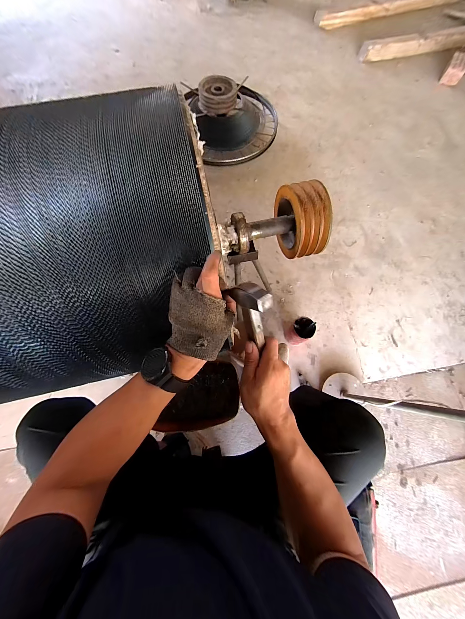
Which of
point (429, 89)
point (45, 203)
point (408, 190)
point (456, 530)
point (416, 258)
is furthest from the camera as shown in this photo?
point (429, 89)

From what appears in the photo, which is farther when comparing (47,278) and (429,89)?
(429,89)

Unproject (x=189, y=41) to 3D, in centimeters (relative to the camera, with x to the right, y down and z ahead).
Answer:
(-30.0, -187.6, 157.5)

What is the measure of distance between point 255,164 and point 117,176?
1158 mm

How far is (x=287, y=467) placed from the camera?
12.92 inches

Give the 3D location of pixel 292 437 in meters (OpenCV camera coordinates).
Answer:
(0.089, 0.189, 0.331)

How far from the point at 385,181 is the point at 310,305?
33.20 inches

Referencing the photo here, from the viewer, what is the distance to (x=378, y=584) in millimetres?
267

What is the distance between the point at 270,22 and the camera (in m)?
1.649

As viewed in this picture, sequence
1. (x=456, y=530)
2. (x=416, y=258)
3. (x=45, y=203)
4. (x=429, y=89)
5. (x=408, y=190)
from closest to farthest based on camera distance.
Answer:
(x=45, y=203) → (x=456, y=530) → (x=416, y=258) → (x=408, y=190) → (x=429, y=89)

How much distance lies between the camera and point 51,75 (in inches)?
58.54

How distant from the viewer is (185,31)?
1.619 metres

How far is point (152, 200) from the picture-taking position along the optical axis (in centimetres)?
31.6

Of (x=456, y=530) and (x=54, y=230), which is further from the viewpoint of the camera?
(x=456, y=530)

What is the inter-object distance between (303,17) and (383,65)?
0.710m

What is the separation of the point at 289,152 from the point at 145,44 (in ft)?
4.574

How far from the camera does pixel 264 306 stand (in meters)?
0.275

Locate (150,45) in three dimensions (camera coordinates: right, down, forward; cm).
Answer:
(-57.4, -185.3, 157.9)

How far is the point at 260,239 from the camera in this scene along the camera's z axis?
1.071 meters

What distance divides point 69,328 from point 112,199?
0.690ft

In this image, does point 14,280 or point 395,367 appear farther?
point 395,367

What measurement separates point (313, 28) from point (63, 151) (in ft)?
7.799

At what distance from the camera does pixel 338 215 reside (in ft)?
3.635
